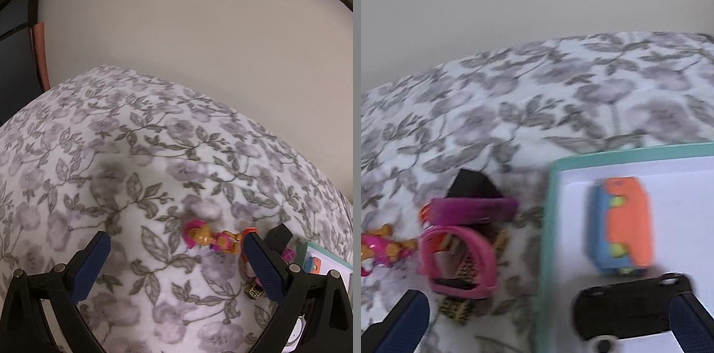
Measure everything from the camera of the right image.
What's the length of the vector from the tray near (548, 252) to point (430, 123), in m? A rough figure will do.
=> 0.27 m
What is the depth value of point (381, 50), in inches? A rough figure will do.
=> 20 in
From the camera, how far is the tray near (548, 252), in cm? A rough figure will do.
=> 19 cm
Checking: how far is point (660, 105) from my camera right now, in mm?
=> 275 mm
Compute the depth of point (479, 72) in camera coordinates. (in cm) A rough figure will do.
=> 42 cm
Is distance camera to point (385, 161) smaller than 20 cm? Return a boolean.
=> False
